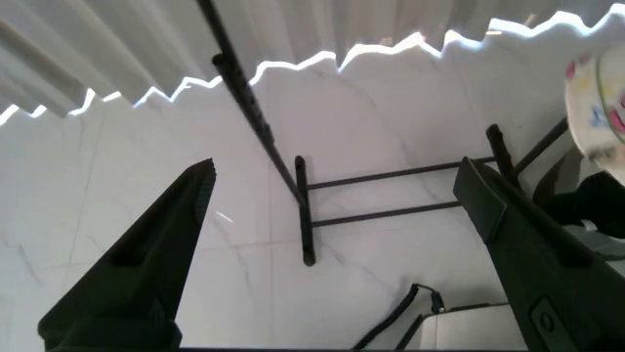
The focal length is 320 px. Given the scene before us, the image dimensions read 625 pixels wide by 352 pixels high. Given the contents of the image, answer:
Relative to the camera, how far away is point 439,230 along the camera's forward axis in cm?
106.3

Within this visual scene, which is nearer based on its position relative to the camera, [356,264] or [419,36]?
[356,264]

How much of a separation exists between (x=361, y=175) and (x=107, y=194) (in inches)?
40.39

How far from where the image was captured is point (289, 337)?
0.994 metres

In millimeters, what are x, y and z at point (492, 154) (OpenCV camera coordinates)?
(663, -84, 1139)

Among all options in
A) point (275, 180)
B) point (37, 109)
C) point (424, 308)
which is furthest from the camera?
point (37, 109)

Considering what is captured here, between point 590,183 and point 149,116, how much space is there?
1516 mm

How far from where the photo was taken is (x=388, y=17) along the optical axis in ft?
3.867

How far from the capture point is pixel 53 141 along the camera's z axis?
1403mm

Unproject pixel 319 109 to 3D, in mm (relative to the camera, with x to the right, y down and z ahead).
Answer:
(39, -282, 1293)

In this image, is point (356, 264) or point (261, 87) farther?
point (261, 87)

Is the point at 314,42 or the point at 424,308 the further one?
the point at 314,42

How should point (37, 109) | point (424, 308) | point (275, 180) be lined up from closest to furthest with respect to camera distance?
point (424, 308) → point (275, 180) → point (37, 109)

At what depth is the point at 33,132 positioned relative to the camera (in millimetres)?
1432

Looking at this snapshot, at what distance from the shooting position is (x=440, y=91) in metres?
1.252

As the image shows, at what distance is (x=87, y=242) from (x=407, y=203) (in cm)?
122.5

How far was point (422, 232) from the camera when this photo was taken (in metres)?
1.067

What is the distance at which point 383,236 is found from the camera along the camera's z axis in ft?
3.538

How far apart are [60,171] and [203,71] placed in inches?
29.83

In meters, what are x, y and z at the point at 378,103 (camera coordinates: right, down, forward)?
(0.274, -0.301, 1.269)

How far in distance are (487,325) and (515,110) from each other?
2.786ft

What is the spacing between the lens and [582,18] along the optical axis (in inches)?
48.87

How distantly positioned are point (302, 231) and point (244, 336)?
0.385m
